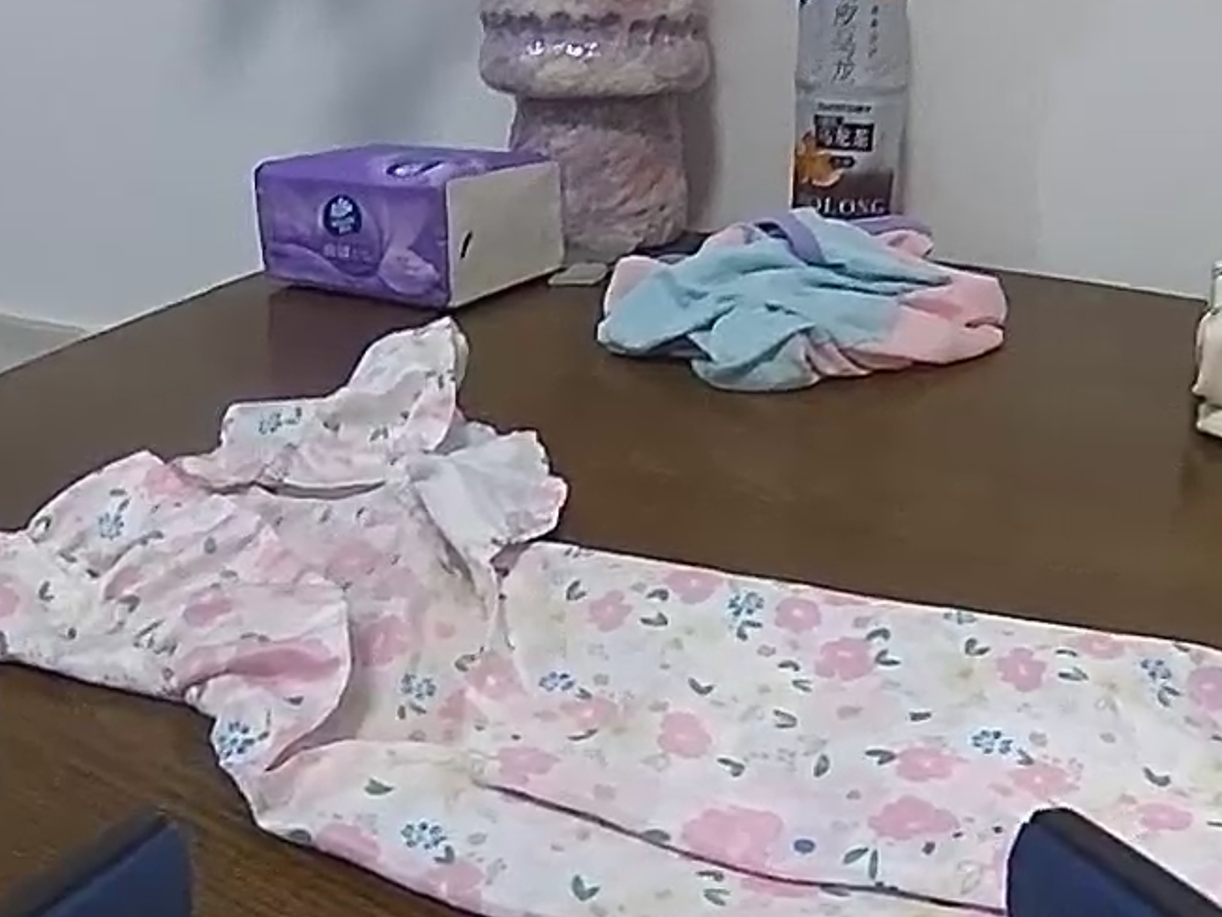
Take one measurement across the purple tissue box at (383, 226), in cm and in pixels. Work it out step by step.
Physical span: about 16.4 cm
Edge pixels: (259, 226), (559, 226)
Span in the image = 559 - 259 = 300 px
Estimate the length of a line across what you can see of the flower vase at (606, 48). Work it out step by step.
Physical span: about 13.2 cm
Edge pixels: (481, 56), (708, 42)
Span in the image = sqrt((708 - 481)^2 + (56 - 42)^2) = 227 px
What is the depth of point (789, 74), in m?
0.83
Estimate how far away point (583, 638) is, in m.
0.38
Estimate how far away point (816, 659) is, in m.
0.37
